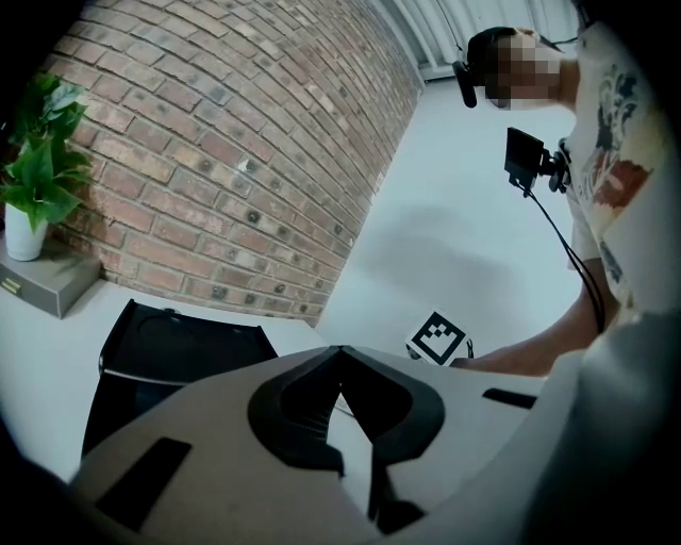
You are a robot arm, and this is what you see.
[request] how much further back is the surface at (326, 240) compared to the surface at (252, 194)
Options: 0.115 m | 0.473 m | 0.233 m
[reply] 0.233 m
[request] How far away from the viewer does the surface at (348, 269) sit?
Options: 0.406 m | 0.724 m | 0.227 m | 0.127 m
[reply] 0.724 m
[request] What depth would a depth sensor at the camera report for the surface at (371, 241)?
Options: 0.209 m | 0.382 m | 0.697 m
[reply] 0.697 m
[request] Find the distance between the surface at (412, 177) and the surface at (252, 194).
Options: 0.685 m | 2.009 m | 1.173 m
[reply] 0.685 m
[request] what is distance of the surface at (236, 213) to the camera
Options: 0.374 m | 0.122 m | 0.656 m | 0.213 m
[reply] 0.374 m
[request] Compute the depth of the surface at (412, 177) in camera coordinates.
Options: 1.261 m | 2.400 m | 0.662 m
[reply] 0.662 m
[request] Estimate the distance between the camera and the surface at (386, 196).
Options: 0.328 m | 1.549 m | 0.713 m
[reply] 0.713 m
